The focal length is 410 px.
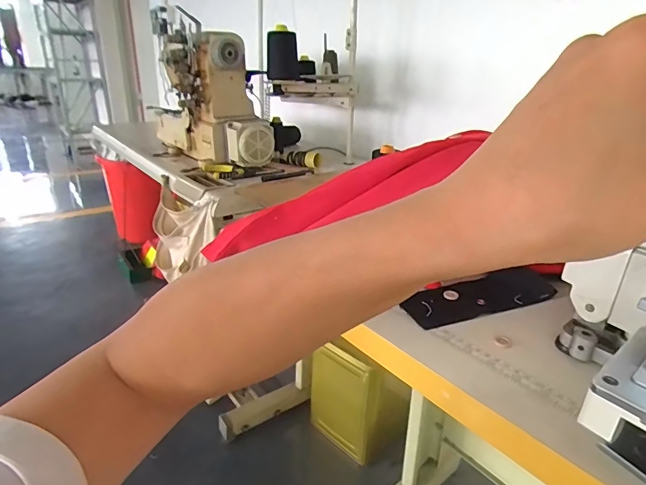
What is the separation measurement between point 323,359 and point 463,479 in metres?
0.453

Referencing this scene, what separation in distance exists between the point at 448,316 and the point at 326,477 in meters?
1.361

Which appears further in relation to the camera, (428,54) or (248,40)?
(248,40)

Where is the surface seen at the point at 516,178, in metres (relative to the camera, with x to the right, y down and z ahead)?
(0.065, -0.021, 0.137)

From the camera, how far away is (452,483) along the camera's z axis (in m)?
1.004

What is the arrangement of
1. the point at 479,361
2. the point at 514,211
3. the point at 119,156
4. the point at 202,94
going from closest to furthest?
1. the point at 514,211
2. the point at 479,361
3. the point at 202,94
4. the point at 119,156

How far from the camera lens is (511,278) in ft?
1.745

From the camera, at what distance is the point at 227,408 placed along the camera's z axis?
4.045 feet

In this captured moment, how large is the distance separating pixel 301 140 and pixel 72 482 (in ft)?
4.317

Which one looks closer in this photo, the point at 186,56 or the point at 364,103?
the point at 186,56

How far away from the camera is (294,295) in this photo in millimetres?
184

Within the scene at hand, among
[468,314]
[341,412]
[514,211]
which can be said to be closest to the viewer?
[514,211]

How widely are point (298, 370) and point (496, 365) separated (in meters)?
0.927

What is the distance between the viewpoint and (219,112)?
3.375ft

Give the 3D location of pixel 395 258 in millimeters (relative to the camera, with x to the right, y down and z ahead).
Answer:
(27, 6, 155)

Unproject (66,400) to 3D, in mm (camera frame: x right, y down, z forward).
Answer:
(-130, 80, 207)

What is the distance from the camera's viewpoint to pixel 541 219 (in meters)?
0.134

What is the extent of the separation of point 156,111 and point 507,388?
1.268 metres

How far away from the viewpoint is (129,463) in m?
0.223

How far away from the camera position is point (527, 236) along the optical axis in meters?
0.136

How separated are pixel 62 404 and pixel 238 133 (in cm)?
84.9

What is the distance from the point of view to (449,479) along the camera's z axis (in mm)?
1010

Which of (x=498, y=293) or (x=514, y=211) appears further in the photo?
(x=498, y=293)
